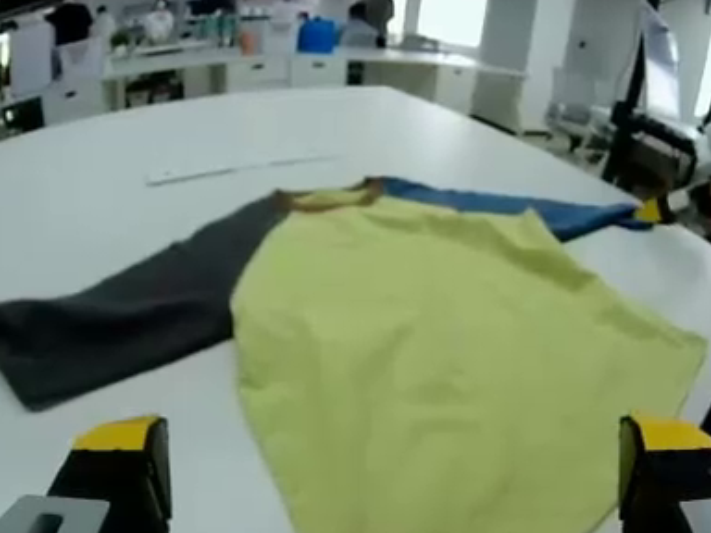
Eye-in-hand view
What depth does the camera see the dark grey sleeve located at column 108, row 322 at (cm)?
Estimated at 25.9 cm.
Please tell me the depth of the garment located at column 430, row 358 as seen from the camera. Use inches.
Its depth is about 10.5 in.
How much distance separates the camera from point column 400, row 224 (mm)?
421 mm or so.
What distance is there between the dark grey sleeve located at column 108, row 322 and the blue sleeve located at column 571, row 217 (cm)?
Best guess: 52.4 cm.
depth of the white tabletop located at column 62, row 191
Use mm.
Approximately 461 mm.
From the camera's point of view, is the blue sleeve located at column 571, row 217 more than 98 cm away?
no
